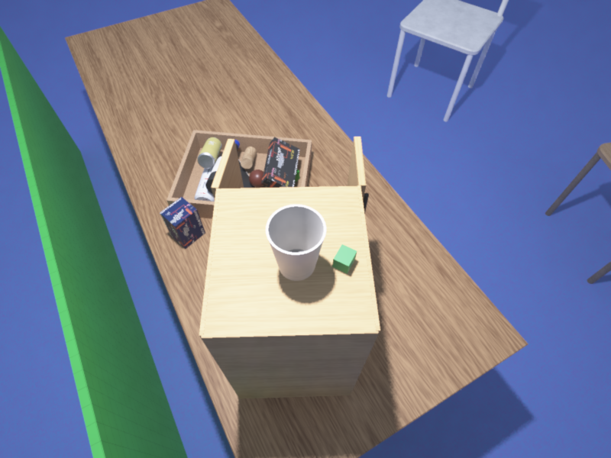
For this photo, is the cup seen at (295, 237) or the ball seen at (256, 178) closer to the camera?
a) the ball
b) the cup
b
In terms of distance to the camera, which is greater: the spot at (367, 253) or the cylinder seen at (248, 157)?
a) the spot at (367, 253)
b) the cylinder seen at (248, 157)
b
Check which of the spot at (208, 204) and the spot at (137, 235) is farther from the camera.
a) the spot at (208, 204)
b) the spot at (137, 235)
b
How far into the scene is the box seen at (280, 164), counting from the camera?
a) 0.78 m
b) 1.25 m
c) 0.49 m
b
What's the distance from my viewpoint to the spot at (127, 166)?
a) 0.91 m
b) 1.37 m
b
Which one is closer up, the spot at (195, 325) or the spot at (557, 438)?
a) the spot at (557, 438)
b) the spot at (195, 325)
b
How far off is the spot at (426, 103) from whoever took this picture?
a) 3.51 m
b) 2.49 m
b
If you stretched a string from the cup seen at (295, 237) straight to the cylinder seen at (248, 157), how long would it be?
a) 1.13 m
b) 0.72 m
b
